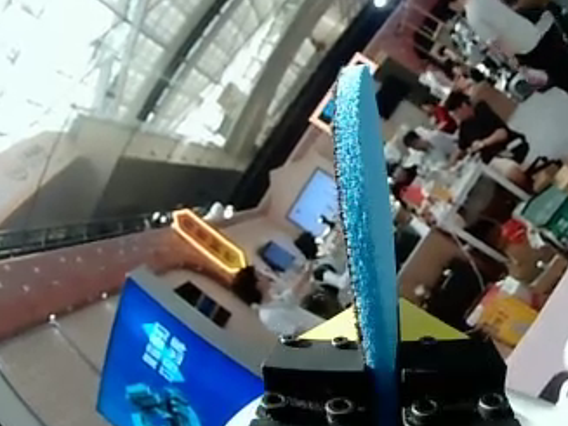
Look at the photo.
Question: Which is the closer of the two, the spot at pixel (226, 32) or the spot at pixel (461, 190)?
Answer: the spot at pixel (461, 190)

Question: From this vantage point, how far off is the spot at pixel (539, 7)? Use meters.
Answer: 2.78 meters

Question: the depth at the spot at pixel (221, 4)? Use meters.
Answer: 5.28 meters

Question: Checking: how far is the spot at pixel (85, 299) from my camera right now? Use meters.
Answer: 3.09 meters

Question: What is the depth value of the spot at pixel (99, 157)? Use meters.
Answer: 4.74 meters

Question: Let me know the depth of the spot at pixel (94, 138). Use meters.
Answer: 4.55 meters

